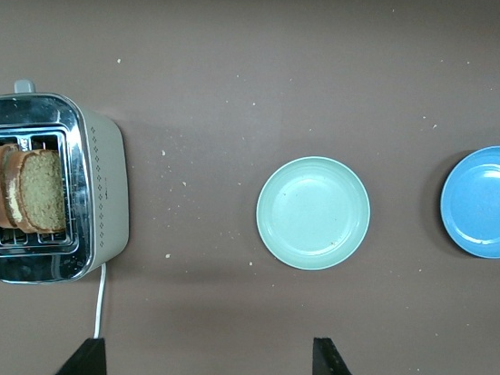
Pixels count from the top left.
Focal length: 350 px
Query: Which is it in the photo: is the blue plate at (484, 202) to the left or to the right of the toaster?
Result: right
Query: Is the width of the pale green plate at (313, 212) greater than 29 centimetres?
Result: no
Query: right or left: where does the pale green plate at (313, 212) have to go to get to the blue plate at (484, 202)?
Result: right
